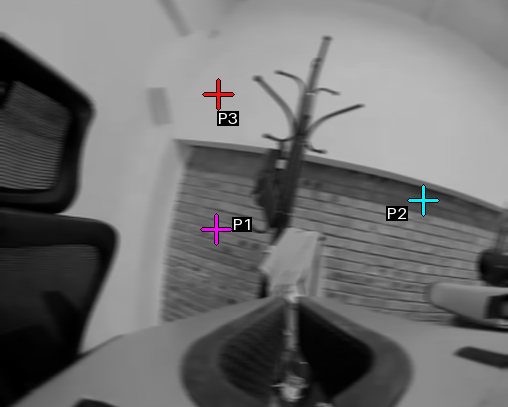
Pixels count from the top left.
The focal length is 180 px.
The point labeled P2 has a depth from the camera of 773 mm.
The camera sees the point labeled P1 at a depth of 1068 mm.
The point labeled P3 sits 1031 mm from the camera.
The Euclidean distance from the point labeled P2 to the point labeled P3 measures 1375 mm.
